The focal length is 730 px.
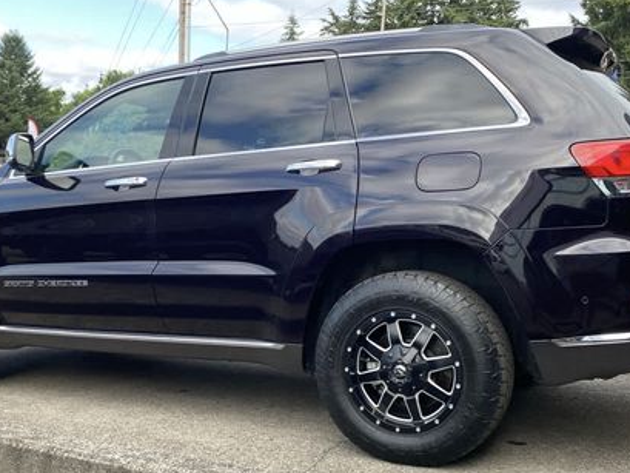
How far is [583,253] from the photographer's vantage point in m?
2.66

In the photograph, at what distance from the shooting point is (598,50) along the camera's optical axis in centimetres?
322

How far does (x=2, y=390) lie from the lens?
4.04m

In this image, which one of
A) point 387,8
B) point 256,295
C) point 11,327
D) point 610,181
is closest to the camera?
point 610,181

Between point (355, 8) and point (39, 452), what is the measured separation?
5737cm

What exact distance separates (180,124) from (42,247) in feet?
3.20

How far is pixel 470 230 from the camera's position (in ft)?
9.11

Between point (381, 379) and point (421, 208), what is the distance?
2.25 ft

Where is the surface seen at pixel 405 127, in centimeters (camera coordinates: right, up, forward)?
(37, 45, 307)

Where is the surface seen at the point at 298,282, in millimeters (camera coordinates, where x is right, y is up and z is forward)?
(-72, -195, 3074)

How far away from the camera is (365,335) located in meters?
2.89

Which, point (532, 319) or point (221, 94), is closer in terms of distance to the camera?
point (532, 319)

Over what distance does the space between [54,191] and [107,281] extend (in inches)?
24.2

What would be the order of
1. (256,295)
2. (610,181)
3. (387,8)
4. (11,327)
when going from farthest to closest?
(387,8) → (11,327) → (256,295) → (610,181)

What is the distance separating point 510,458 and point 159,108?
235cm

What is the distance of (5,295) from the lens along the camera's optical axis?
3822 mm

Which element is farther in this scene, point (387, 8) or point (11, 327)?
point (387, 8)

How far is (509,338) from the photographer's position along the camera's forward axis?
2.82 metres

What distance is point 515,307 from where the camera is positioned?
273 cm

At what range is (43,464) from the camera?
9.72 feet

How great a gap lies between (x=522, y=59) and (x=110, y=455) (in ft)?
7.50

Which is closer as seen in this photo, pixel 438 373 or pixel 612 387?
pixel 438 373

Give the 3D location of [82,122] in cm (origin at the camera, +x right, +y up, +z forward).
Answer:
(-125, 61, 393)
